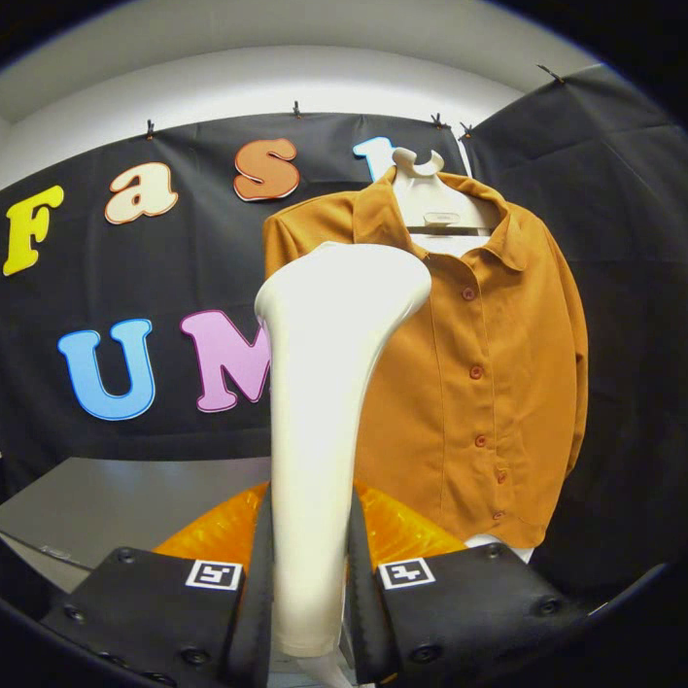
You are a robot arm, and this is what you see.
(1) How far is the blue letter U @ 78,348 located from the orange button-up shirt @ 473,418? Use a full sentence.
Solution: A straight line from the blue letter U @ 78,348 to the orange button-up shirt @ 473,418 would be 0.999 m long.
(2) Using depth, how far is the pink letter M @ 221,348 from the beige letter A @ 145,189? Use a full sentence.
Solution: The distance from the pink letter M @ 221,348 to the beige letter A @ 145,189 is 0.633 m.
